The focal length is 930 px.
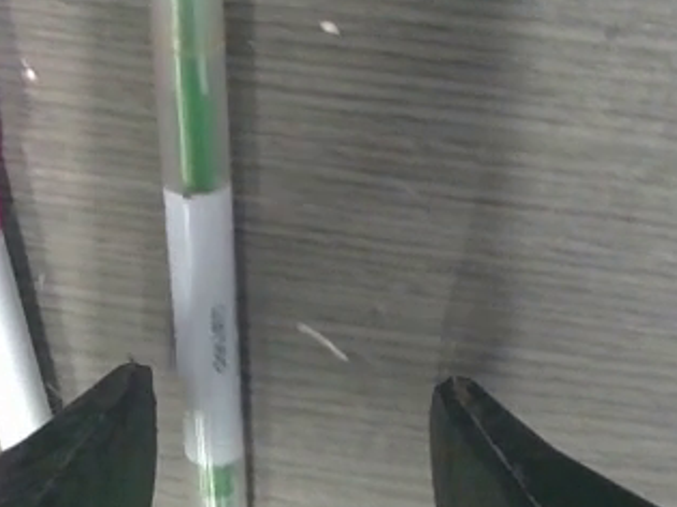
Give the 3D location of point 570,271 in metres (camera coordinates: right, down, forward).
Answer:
(0.035, 0.003, 0.144)

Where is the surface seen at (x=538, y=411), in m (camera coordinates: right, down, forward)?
(0.033, 0.026, 0.155)

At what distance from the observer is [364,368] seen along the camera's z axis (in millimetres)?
154

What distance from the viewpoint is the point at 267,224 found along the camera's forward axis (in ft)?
0.473

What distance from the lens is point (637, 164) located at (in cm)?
13.6

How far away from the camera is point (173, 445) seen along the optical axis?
0.163 m

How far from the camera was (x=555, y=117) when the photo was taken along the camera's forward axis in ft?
0.438

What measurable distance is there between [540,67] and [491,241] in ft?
0.089

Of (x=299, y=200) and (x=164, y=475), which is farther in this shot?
(x=164, y=475)

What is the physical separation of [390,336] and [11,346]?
0.061 metres

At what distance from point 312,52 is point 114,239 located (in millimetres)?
44

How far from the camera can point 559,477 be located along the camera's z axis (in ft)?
0.323

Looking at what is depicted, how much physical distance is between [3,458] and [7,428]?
5.5cm

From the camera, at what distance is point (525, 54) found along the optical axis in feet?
0.427

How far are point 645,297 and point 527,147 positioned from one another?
31 mm

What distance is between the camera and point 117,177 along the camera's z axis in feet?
0.468

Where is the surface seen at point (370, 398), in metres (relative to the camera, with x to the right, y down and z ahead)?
(0.005, 0.024, 0.156)

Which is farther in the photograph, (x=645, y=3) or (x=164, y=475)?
(x=164, y=475)

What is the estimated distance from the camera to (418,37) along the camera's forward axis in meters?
0.130

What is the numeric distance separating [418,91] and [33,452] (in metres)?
0.071
